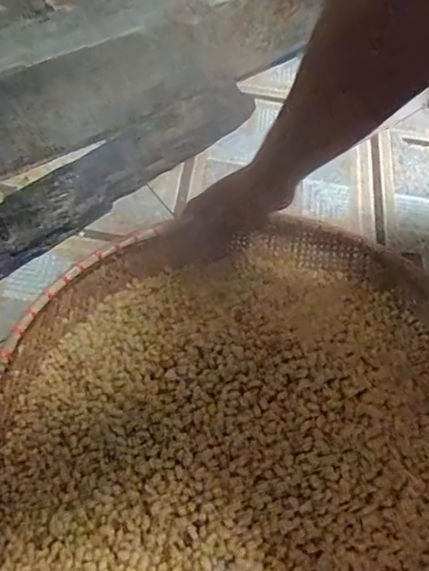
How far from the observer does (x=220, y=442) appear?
0.42m

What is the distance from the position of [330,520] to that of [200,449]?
0.11 meters

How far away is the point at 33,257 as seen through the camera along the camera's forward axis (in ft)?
2.10

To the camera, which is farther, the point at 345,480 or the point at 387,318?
the point at 387,318

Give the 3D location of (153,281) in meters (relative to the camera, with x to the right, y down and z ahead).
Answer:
(-0.073, -0.005, 0.605)

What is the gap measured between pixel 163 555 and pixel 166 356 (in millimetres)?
158

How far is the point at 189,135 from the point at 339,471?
529 millimetres

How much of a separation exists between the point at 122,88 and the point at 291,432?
1.814ft

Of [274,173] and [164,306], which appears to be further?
[164,306]

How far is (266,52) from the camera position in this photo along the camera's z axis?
2.837 ft

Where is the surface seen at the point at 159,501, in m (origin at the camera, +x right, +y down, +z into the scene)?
(-0.043, 0.168, 0.405)

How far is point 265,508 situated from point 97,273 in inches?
12.15

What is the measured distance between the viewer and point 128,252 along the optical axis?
58.5cm

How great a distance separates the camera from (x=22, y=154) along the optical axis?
70.4cm

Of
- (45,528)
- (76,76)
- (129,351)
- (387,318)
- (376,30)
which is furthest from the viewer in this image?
(76,76)

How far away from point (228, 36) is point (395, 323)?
0.50m

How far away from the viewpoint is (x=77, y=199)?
0.66 metres

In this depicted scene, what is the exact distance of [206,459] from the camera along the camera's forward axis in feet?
1.36

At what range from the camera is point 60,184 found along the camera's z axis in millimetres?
664

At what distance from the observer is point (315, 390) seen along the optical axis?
1.361 feet

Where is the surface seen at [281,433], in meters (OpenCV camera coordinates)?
(0.053, 0.117, 0.416)

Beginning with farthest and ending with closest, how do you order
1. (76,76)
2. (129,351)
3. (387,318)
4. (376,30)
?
1. (76,76)
2. (387,318)
3. (129,351)
4. (376,30)

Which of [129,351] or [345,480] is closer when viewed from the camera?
[345,480]
